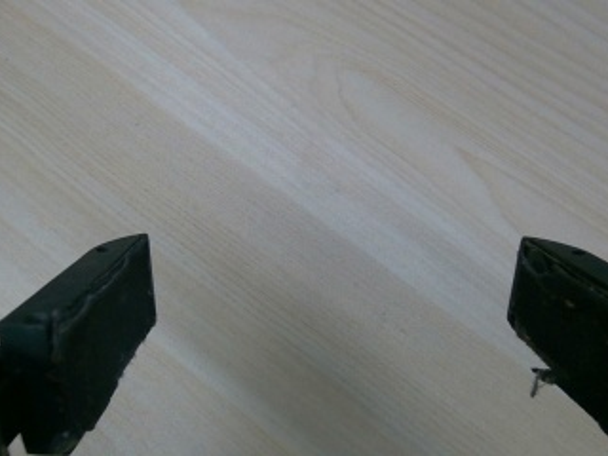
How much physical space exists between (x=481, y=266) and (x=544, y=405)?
0.196ft

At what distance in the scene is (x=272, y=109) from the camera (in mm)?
195

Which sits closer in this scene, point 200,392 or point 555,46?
point 200,392

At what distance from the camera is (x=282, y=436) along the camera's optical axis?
15.6 centimetres

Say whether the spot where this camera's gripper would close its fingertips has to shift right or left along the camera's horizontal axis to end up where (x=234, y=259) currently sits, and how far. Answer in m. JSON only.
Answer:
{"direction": "left", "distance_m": 0.035}

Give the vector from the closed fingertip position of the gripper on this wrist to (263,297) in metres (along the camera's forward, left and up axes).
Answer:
(0.057, 0.023, -0.022)

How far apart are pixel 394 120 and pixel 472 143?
39 mm

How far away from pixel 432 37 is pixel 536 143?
0.076 m

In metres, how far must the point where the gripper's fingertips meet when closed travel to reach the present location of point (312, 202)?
0.073

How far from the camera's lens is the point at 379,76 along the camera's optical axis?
20.6 cm

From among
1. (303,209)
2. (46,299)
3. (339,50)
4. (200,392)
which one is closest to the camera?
(46,299)

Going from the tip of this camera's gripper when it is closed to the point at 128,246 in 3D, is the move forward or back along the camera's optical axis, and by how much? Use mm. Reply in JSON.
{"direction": "back", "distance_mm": 28}

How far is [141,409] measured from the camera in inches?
6.05

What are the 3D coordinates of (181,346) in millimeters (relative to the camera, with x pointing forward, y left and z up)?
(161, 48, -47)

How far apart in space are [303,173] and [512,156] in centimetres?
10.2

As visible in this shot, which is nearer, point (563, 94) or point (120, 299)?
point (120, 299)

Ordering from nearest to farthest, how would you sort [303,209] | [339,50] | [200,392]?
1. [200,392]
2. [303,209]
3. [339,50]

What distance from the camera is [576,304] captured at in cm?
7.5

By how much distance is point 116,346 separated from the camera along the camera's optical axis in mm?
77

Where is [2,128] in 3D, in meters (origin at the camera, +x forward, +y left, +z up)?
(0.180, 0.135, 0.045)

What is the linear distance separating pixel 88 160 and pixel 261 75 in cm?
8.9

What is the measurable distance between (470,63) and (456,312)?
5.03 inches

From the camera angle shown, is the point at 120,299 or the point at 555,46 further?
the point at 555,46

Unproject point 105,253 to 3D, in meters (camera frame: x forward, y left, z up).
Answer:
(0.082, 0.040, -0.005)

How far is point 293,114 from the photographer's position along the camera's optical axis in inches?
7.69

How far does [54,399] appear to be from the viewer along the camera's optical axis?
0.062m

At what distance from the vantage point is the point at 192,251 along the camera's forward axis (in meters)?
0.173
